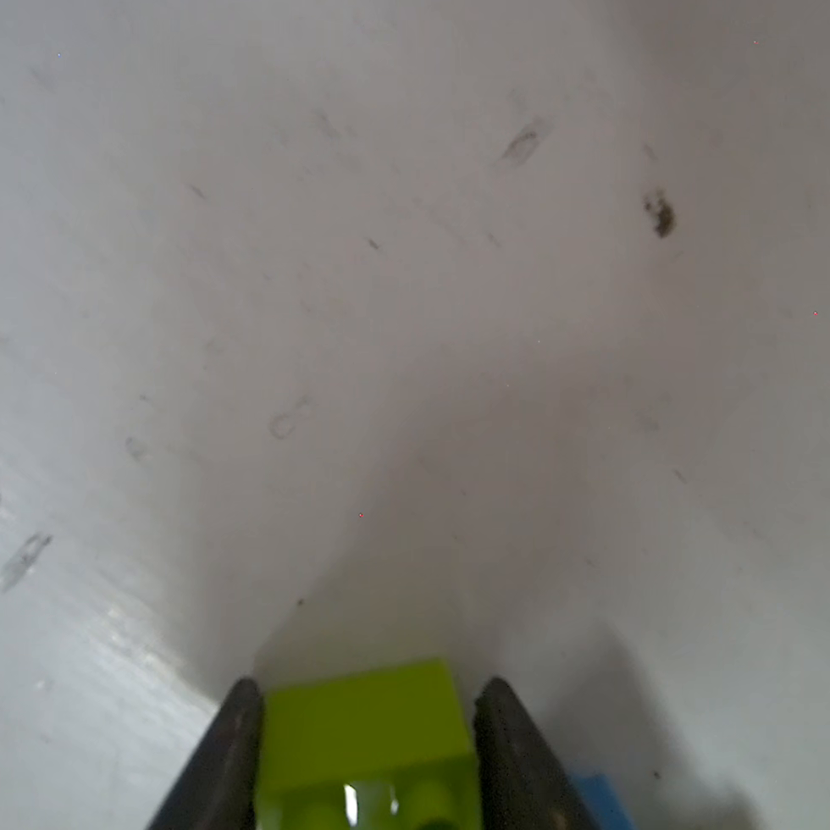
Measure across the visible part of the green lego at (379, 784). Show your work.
Real size ≈ 3.1 cm
Opposite edges: (256, 792), (476, 779)
Size in pixels = √((476 - 256)² + (792 - 779)²) = 220 px
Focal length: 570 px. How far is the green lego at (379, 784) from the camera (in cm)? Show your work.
Depth = focal length · real size / size in pixels = 570 · 3.1 / 220 = 8.0 cm
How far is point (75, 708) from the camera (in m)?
0.094
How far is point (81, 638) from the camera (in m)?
0.091
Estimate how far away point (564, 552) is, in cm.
9.7
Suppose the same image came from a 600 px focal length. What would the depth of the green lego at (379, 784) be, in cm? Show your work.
Depth = focal length · real size / size in pixels = 600 · 3.1 / 220 = 8.5 cm
